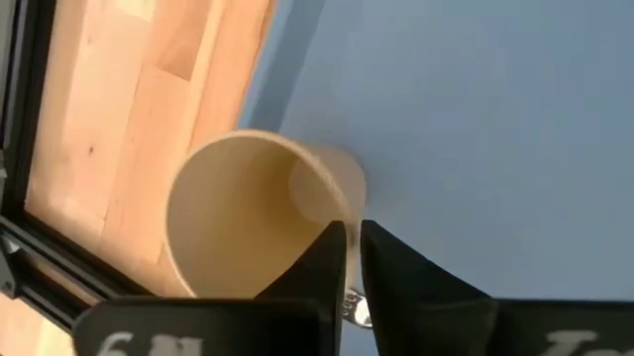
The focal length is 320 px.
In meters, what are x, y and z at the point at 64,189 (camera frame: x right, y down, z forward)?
(-0.235, 0.007, 0.293)

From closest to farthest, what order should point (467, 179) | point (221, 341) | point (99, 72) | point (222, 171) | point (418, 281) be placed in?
point (221, 341)
point (418, 281)
point (222, 171)
point (467, 179)
point (99, 72)

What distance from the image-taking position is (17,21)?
260mm

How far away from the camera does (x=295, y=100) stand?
0.696 ft

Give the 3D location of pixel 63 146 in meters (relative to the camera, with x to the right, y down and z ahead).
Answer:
(-0.230, -0.031, 0.285)

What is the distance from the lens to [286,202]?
20.4 cm

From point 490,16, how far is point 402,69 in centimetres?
5.3

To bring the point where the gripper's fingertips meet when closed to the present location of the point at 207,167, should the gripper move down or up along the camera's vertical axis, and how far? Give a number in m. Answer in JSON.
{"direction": "up", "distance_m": 0.025}

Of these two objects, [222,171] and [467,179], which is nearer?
[222,171]

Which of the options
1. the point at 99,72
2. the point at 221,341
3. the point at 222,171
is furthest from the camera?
the point at 99,72

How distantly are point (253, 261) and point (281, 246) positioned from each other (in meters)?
0.025

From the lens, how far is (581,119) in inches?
6.65

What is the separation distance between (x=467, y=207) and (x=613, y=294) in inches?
3.57

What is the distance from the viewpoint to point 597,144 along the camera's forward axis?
0.553 ft

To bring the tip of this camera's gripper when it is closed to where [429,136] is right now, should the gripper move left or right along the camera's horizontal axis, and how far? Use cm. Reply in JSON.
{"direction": "right", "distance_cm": 5.6}

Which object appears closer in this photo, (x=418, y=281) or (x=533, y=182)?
(x=418, y=281)

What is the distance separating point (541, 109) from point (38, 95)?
1.274ft

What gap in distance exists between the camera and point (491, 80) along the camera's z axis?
7.02 inches

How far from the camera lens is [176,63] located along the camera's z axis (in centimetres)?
23.9

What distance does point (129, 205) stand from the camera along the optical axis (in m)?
0.274

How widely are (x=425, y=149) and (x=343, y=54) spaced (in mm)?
78

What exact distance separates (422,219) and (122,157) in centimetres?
24.4

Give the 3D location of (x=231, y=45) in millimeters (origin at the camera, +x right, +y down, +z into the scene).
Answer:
(-62, -95, 225)

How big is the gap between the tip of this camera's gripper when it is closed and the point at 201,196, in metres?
0.070

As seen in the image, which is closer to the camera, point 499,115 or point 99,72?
point 499,115

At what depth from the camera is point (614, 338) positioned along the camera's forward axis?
0.035 m

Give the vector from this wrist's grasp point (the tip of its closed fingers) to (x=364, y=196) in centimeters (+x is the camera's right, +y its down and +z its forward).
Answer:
(1.8, -1.0, 9.4)
